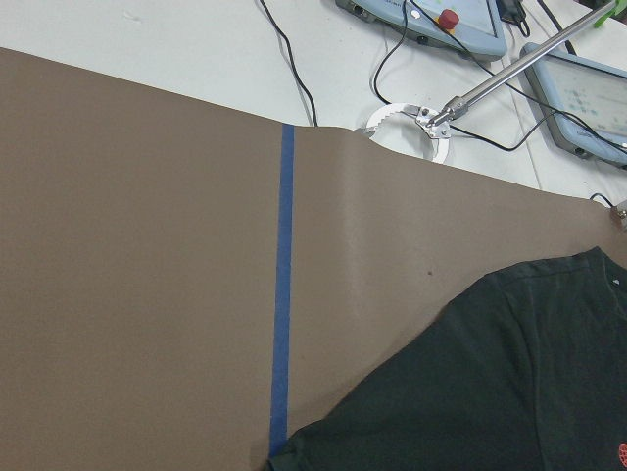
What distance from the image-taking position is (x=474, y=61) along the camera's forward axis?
71.0 cm

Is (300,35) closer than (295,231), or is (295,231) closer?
(295,231)

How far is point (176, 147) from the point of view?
0.325m

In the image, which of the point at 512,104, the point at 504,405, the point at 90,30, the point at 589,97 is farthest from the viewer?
the point at 589,97

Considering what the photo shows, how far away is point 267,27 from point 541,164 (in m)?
0.434

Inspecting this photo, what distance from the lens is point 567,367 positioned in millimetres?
362

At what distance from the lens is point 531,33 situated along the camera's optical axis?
0.855m

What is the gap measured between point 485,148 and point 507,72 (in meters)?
0.130

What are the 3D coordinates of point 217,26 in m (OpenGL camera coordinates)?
(-0.118, 0.259, -0.556)

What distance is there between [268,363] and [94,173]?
165 millimetres

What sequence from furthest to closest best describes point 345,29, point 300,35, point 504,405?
point 345,29
point 300,35
point 504,405

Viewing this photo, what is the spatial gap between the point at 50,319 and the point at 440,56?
2.145ft

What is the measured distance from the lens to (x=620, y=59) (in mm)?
947

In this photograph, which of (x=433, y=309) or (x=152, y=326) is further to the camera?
(x=433, y=309)

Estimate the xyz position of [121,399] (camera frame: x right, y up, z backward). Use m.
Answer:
(-0.101, -0.085, -0.241)

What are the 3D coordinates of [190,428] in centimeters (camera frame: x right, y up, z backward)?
(-6.7, -10.3, -24.6)

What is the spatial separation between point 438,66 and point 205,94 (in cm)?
37.5

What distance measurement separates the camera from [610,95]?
31.44 inches

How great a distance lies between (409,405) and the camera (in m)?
0.293

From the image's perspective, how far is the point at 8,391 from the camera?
0.736 feet

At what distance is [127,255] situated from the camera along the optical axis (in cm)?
27.7

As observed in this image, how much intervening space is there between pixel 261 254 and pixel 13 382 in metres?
0.154
